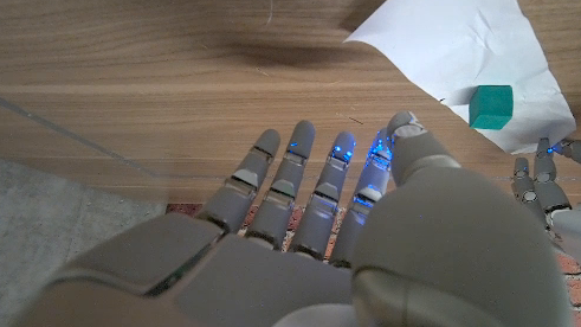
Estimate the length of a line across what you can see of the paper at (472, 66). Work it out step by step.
True size ~ 9.6 cm
Edges: (446, 104), (517, 2)
Size in pixels = sqrt((517 - 446)**2 + (104 - 2)**2) = 124 px
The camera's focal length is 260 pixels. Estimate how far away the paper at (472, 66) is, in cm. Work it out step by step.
Distance from the camera = focal length * true size / size in pixels = 260 * 9.6 / 124 = 20.1 cm
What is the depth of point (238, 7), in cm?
16.9
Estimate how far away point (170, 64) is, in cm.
22.1
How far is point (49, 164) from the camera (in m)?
0.480
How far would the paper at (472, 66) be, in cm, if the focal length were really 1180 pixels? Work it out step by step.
Distance from the camera = focal length * true size / size in pixels = 1180 * 9.6 / 124 = 91.4 cm
